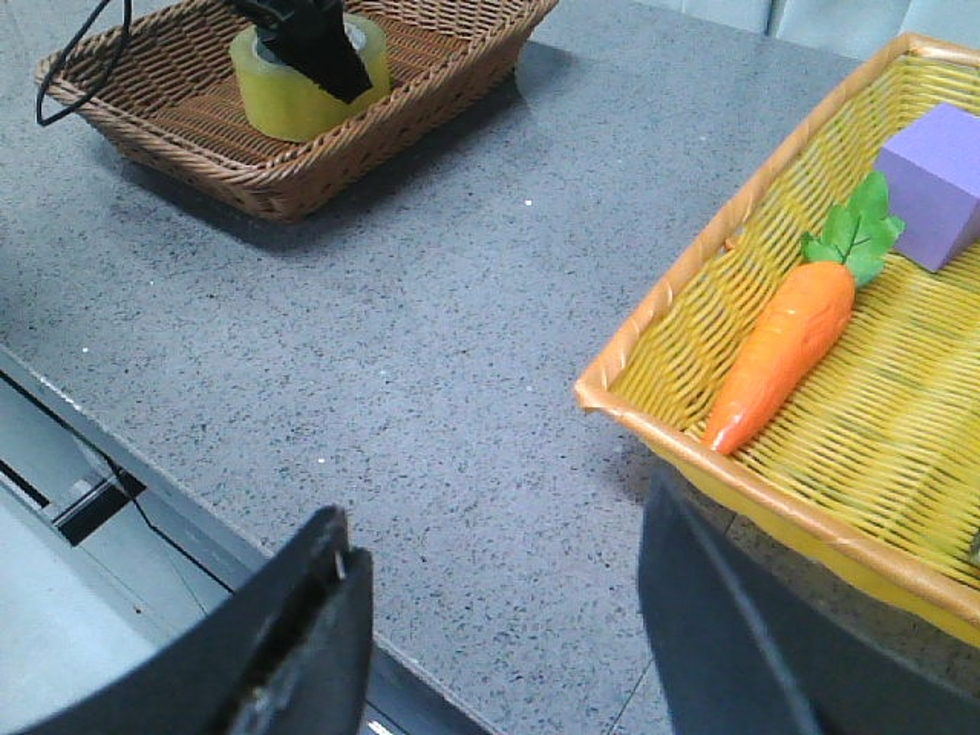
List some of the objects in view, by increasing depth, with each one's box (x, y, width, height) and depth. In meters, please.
yellow rectangular tray: [576, 34, 404, 612]; 0.354 m
orange toy carrot: [701, 172, 204, 283]; 0.380 m
purple block: [874, 103, 106, 168]; 0.411 m
yellow tape roll: [230, 14, 160, 128]; 0.524 m
brown wicker basket: [49, 0, 508, 220]; 0.591 m

